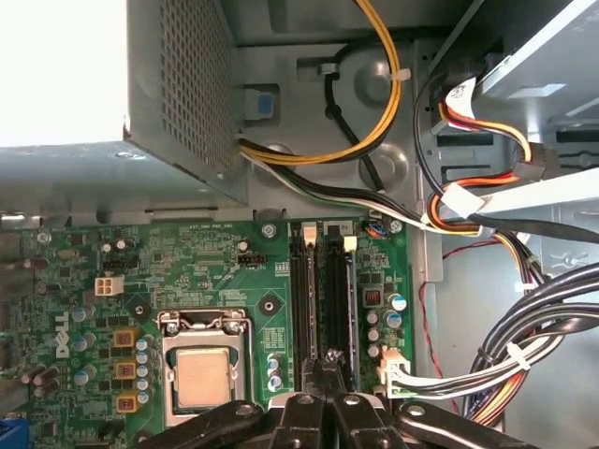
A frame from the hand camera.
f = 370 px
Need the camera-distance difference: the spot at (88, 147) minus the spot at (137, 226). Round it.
Around -14 cm
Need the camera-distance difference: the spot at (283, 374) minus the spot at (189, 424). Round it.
Around 12 cm
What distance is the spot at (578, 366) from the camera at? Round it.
Around 23 cm
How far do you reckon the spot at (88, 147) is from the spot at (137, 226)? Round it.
Around 15 cm
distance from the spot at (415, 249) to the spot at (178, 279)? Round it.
Around 14 cm
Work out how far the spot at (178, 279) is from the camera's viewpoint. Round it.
Around 21 cm
